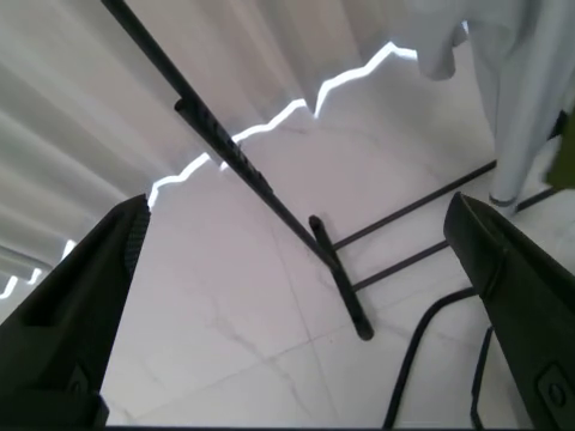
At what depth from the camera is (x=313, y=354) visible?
41.84 inches

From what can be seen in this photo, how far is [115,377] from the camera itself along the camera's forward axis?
1.266 metres

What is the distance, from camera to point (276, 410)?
3.389 ft

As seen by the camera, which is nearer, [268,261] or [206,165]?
[268,261]

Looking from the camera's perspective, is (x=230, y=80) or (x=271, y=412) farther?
(x=230, y=80)

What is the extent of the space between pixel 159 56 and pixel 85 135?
98.0 centimetres

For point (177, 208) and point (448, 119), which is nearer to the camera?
point (448, 119)

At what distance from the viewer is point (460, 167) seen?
1155 millimetres

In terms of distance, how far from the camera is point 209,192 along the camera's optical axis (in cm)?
149.0

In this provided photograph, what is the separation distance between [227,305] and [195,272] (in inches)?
7.43

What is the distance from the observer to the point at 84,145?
1.330 metres

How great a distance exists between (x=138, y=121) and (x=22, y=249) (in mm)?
744

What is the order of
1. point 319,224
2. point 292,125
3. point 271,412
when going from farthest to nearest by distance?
point 292,125 > point 319,224 > point 271,412

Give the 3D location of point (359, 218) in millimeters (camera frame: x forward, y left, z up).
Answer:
(1201, -218, -10)

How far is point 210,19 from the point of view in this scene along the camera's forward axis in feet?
3.799

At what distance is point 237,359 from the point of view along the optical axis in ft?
3.732

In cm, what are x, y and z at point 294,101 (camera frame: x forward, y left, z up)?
(148.7, -2.3, 43.4)

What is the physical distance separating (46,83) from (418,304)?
1.245m

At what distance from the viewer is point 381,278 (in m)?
1.087

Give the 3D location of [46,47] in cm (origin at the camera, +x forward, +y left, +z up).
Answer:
(105.3, 67.9, 47.5)

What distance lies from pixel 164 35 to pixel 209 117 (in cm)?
73.5

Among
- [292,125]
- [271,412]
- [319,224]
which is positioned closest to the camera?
[271,412]

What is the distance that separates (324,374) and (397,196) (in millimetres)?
550
